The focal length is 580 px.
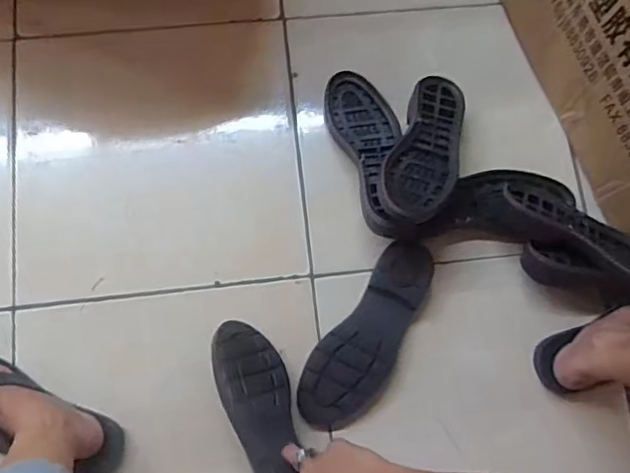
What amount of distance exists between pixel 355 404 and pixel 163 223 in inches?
14.05

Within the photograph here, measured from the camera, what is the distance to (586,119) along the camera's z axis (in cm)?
80.4

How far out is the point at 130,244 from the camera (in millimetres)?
795

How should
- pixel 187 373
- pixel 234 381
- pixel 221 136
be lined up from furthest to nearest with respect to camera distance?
pixel 221 136 > pixel 187 373 > pixel 234 381

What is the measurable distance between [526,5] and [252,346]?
0.63 metres

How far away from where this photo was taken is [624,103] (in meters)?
0.72

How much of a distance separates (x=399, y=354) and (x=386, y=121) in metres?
0.33

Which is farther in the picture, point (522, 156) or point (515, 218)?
point (522, 156)

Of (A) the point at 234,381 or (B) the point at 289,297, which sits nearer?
(A) the point at 234,381

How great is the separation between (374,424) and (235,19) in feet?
2.13

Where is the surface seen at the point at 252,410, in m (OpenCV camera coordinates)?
(-0.072, 0.202, 0.671)

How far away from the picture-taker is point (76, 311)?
77.5 centimetres

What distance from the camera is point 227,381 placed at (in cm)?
67.8

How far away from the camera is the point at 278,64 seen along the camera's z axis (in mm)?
907

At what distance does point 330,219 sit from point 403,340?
0.19 metres

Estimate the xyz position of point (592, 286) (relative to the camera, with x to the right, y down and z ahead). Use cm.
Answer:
(36.9, 6.7, 76.8)

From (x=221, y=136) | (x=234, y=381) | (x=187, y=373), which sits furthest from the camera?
(x=221, y=136)

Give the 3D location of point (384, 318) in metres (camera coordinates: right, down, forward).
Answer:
(0.093, 0.110, 0.774)

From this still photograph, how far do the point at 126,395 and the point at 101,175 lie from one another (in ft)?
1.01

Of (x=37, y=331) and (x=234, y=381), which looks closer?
(x=234, y=381)

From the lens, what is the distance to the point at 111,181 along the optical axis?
0.81m

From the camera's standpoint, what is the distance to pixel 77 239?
79.6 centimetres

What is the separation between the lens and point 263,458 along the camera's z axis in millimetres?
643
